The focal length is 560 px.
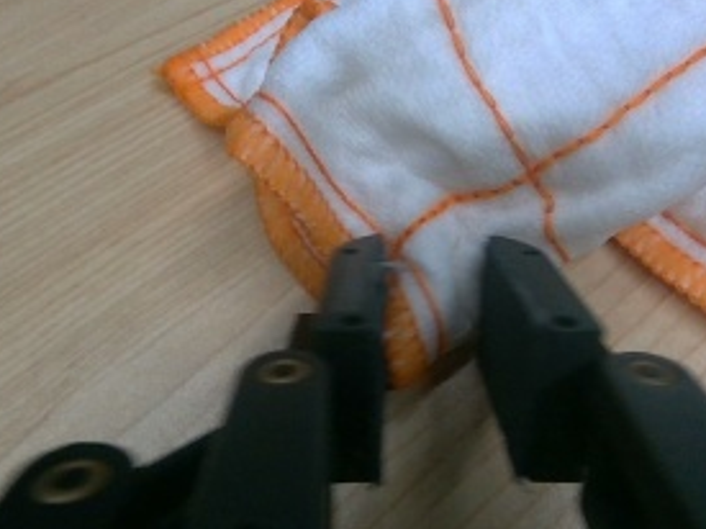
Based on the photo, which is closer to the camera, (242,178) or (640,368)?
(640,368)

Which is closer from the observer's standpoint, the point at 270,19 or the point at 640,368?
the point at 640,368

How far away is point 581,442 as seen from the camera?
2.84 inches

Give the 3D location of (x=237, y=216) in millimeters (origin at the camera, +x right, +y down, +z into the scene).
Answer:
(-26, -11, 130)

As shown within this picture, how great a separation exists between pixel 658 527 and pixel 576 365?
23 mm

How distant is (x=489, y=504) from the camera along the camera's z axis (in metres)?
0.096

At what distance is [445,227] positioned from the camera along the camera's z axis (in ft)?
0.311

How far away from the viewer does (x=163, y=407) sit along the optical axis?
4.37 inches

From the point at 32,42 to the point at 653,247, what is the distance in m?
0.176

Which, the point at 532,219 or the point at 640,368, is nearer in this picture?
the point at 640,368

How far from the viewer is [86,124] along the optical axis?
0.490 ft

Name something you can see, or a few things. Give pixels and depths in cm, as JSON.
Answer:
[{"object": "cloth", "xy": [558, 86], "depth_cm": 8.8}]

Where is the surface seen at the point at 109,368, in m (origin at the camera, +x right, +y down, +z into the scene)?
(-0.050, 0.021, 0.116)

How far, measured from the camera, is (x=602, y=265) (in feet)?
0.353

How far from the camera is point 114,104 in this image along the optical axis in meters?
0.152

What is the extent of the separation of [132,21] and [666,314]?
162 mm

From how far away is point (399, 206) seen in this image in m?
0.098

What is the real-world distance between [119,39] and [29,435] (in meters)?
0.111
